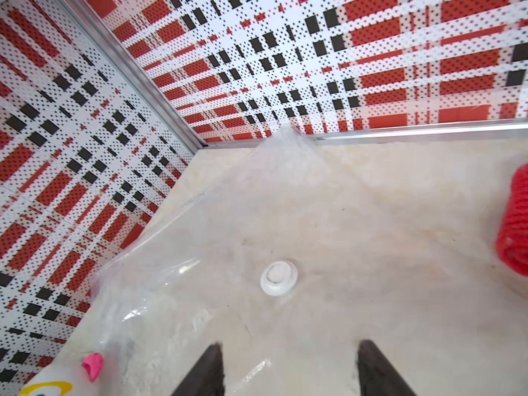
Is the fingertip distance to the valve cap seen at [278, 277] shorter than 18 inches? Yes.
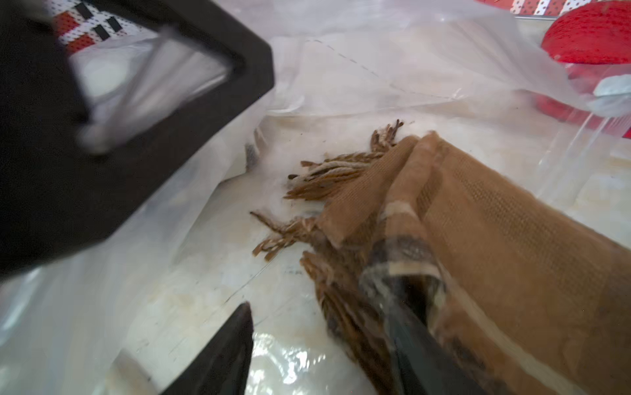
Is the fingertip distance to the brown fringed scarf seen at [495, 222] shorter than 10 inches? Yes.
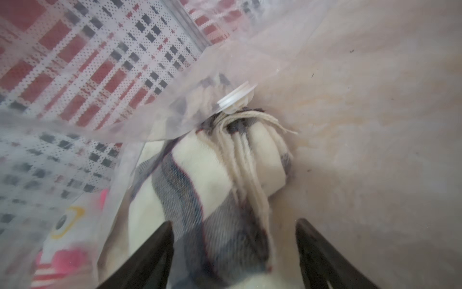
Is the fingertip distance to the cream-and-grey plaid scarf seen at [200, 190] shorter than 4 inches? Yes.
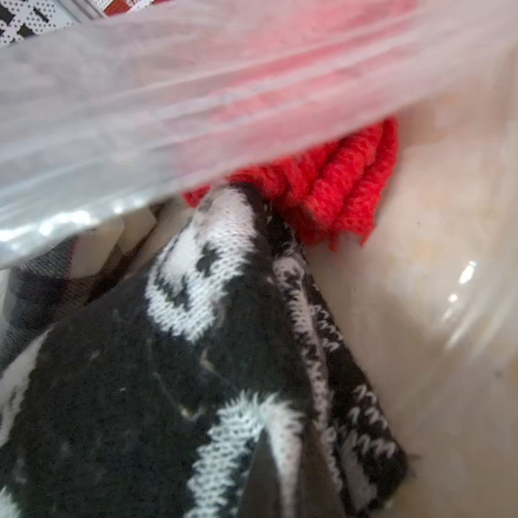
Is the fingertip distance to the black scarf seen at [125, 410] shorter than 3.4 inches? Yes.
